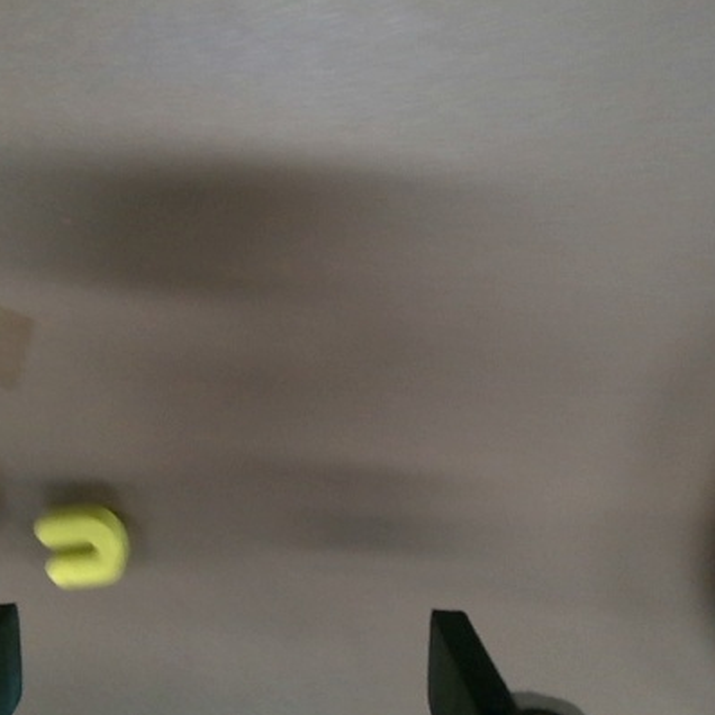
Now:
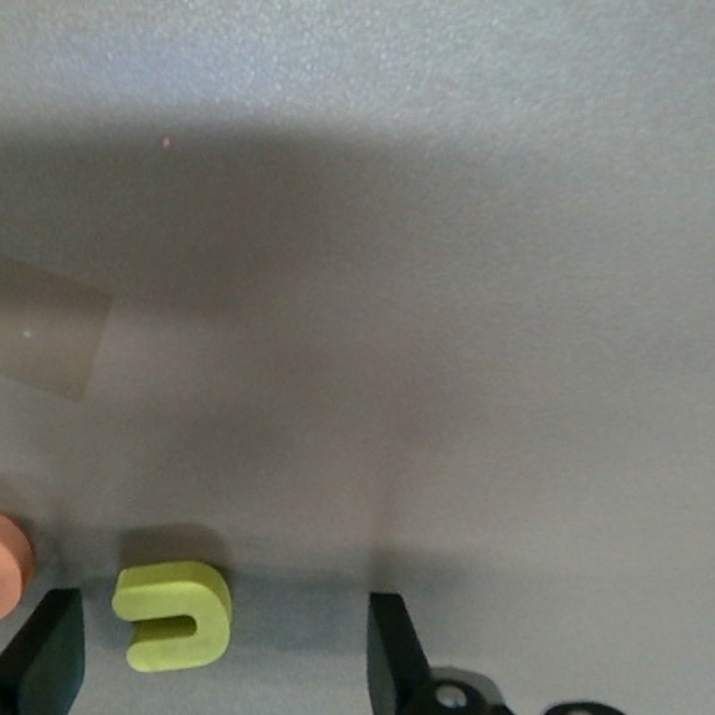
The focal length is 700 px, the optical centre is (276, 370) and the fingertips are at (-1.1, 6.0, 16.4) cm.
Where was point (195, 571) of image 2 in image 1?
[94, 512]
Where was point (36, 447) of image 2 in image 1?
out of view
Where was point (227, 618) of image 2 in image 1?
[120, 543]
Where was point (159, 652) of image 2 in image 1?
[71, 568]
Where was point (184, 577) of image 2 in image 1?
[87, 515]
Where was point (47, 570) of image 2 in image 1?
out of view
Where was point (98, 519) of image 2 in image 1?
[30, 472]
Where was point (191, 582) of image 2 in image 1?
[92, 519]
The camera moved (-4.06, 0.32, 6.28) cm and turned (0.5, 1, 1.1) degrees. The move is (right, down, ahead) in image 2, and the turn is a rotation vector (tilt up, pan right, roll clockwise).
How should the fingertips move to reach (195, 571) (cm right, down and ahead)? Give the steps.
Match in image 1: (94, 512)
Lens distortion: small
With the camera's turn undone = (94, 512) rotated by (-0.5, -1, -1.1) degrees = (83, 523)
Shift in x = 83 - 195 = -112 px
Pixels from centre = 83 - 276 = -193 px
Depth = (focal length · move right - pixels from centre · move ahead) / shift = (700 · (-4.06) - (-193) · 6.28) / (-112) = (-2842 - (-1212.04)) / (-112) = -1629.96 / (-112) = 14.6 cm
Right of the camera = (x - centre x) · depth / focal length = (195 - 276) · 14.6 / 700 = -1.7 cm
Down from the camera = (y - centre y) · depth / focal length = (571 - 370) · 14.6 / 700 = 4.2 cm
Offset = (right, down, depth) - fingertips = (-1.7, 4.2, 14.6) - (-1.1, 6.0, 16.4) = (-0.6, -1.8, -1.8) cm
Would closing now pinch that exact spot? no
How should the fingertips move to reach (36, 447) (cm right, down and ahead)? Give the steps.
Match in image 1: out of view, so can't triangulate
Depth by eye ≈ 14.4 cm
Right of the camera = (x - centre x) · depth / focal length = (36 - 276) · 14.4 / 700 = -4.9 cm
Down from the camera = (y - centre y) · depth / focal length = (447 - 370) · 14.4 / 700 = 1.6 cm
Offset = (right, down, depth) - fingertips = (-4.9, 1.6, 14.4) - (-1.1, 6.0, 16.4) = (-3.8, -4.4, -2.0) cm
Would closing now pinch that exact spot? no
